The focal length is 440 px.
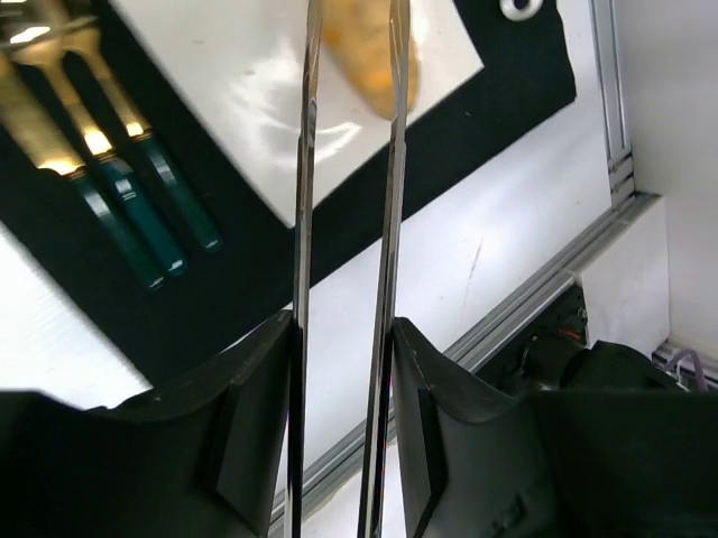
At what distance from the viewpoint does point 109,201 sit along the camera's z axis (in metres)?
0.261

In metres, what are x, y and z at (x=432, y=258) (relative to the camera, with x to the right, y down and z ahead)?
(0.070, -0.014, 0.423)

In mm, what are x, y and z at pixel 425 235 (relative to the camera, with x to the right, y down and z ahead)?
(62, -35, 411)

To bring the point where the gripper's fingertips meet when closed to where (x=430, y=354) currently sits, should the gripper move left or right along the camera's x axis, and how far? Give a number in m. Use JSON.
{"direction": "right", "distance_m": 0.023}

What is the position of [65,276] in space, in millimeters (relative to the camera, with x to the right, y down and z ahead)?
(-176, 2, 262)

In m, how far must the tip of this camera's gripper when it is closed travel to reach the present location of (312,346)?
0.238

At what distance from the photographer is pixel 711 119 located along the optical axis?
1.624ft

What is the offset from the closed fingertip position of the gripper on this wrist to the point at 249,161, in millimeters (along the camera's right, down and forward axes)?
(-66, -90, 141)

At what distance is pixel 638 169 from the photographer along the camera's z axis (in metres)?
0.593

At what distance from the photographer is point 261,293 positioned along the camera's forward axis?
331 millimetres

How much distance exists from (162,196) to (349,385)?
237 mm

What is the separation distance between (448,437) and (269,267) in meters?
0.288

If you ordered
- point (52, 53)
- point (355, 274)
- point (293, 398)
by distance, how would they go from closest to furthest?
point (293, 398), point (52, 53), point (355, 274)

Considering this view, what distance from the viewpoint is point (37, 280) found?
0.860 feet

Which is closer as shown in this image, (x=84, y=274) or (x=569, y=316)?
(x=84, y=274)

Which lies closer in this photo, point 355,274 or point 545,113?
point 355,274

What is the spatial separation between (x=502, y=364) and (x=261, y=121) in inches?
14.98

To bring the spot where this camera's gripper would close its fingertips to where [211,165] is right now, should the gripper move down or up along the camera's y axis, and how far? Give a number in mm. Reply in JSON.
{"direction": "up", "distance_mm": 87}

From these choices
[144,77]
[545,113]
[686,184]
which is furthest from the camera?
[686,184]

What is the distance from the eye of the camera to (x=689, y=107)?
0.503m

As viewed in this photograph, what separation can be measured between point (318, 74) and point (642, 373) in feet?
1.308

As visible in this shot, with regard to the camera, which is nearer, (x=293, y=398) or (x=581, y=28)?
(x=293, y=398)

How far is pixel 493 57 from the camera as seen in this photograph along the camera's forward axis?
377mm

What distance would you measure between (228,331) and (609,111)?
1.618ft

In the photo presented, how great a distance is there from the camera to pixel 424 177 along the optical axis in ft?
1.237

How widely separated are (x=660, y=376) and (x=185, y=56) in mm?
477

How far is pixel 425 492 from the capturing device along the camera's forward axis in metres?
0.071
